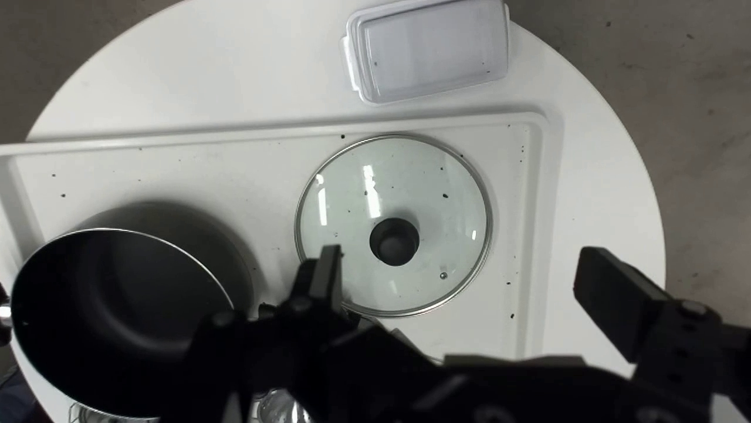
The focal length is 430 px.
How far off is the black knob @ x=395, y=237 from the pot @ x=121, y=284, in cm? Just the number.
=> 37.2
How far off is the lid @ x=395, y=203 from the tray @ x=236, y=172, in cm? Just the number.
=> 19.6
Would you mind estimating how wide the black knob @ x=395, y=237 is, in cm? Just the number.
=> 5.6
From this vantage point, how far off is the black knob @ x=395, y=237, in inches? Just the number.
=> 19.4
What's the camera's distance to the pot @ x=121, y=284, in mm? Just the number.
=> 568
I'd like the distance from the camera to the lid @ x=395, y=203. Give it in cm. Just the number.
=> 53.3
